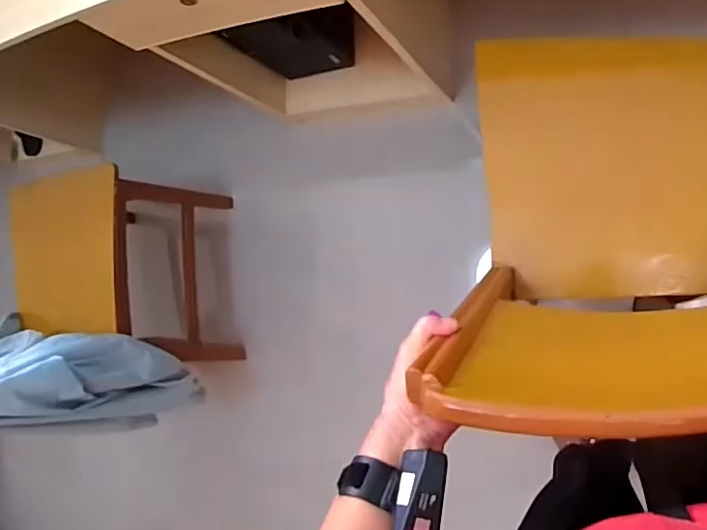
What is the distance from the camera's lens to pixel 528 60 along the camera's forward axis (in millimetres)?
700

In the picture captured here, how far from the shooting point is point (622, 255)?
2.403 ft

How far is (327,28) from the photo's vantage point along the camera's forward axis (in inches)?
42.08

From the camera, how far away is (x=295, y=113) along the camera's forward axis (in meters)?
1.323

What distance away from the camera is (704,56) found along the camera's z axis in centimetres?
59.6

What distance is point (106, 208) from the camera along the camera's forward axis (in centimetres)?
102.3

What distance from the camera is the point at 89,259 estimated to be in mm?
1025

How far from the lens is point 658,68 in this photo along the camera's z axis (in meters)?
0.620
